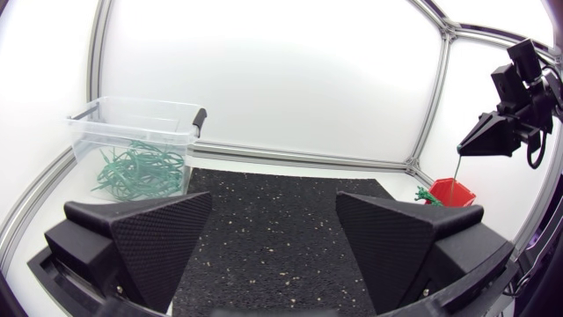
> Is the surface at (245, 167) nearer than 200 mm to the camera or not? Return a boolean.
False
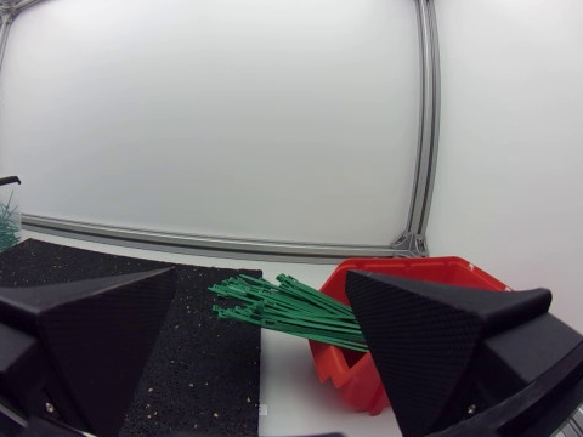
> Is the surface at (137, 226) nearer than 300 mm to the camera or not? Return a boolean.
False
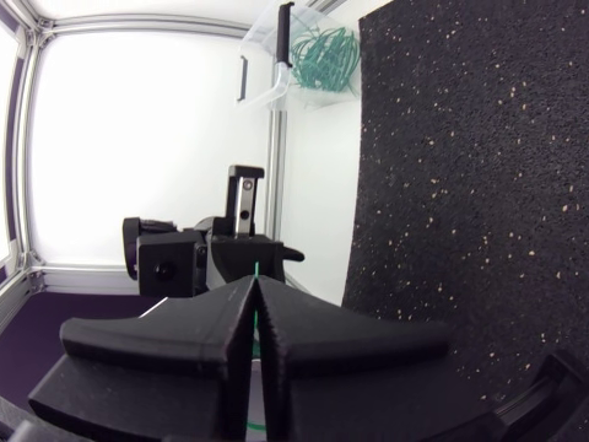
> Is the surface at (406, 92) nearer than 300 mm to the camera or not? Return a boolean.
False
